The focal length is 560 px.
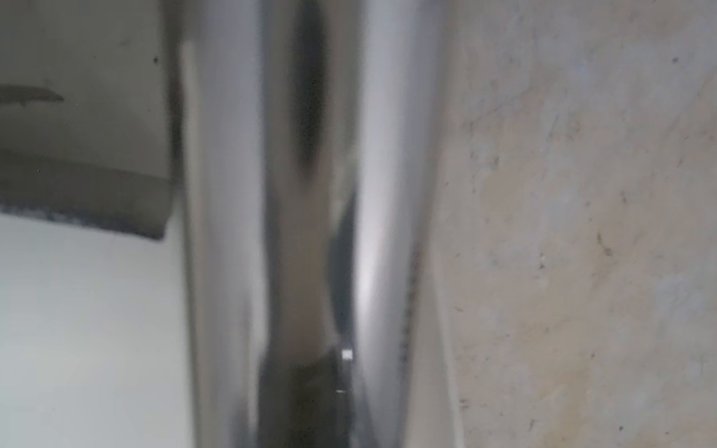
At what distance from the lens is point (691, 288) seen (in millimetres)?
189

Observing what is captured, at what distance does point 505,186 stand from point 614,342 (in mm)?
64

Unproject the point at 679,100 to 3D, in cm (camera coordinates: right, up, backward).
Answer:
(8.6, 2.9, -17.5)

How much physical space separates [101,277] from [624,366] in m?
0.16

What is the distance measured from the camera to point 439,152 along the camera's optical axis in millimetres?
161

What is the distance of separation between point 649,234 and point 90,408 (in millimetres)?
170

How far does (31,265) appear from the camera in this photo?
13.4 cm

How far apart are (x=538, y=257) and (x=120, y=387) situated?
12.6cm

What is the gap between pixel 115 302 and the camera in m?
0.14

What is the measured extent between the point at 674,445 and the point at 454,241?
11.3 cm

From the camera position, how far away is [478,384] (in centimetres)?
17.8

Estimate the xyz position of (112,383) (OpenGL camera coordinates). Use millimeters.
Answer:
(-69, -41, -144)

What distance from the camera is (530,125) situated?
0.17 meters

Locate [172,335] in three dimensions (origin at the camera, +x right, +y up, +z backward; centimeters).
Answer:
(-5.1, -2.8, -14.6)

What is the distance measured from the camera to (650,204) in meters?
0.18

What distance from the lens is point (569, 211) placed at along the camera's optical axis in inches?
6.87

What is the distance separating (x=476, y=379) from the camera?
17.8 cm
